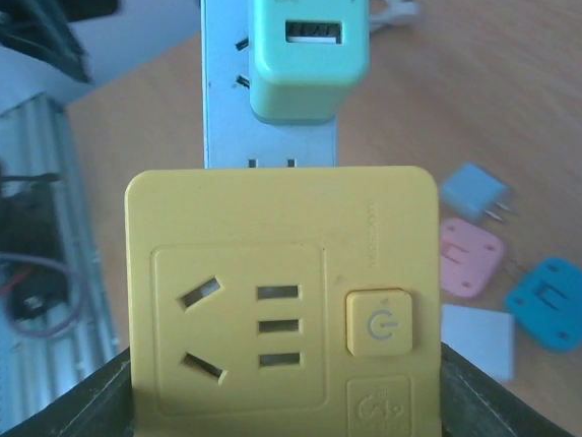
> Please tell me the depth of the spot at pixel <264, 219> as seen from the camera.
7 cm from the camera.
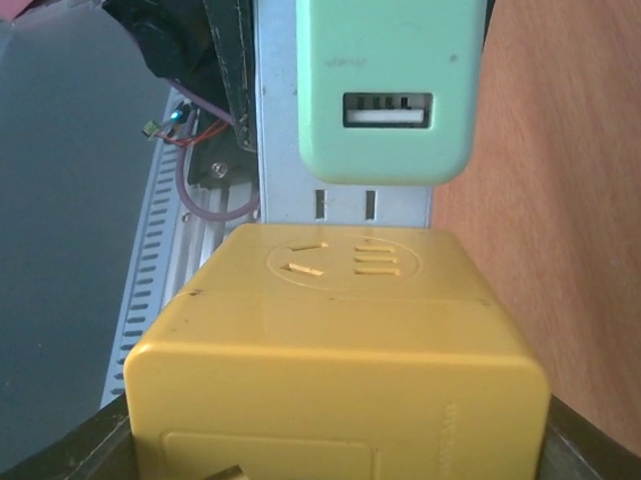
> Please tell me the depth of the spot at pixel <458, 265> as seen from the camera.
9 cm from the camera.
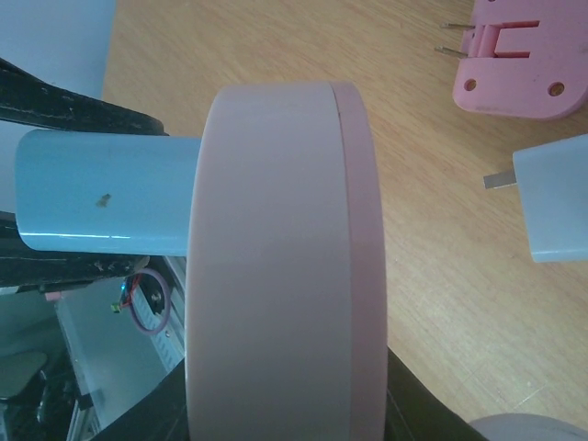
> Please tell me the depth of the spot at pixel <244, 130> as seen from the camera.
7 cm from the camera.
